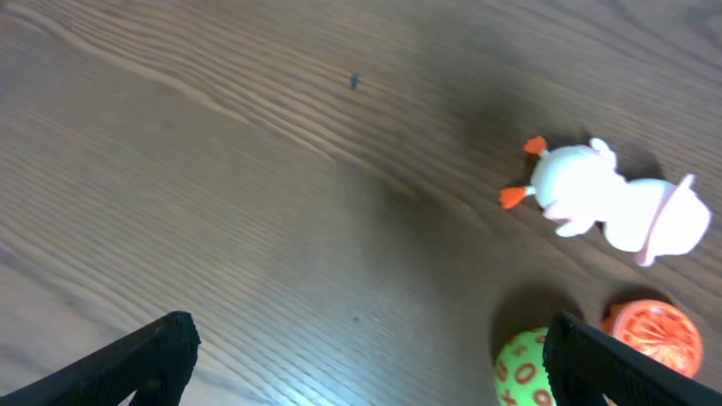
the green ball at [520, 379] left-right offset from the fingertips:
right by 0.091 metres
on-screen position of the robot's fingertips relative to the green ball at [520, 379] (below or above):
above
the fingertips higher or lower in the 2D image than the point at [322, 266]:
lower
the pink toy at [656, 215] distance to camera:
0.230 metres
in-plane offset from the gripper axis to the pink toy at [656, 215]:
right by 0.186 metres, then down by 0.036 metres
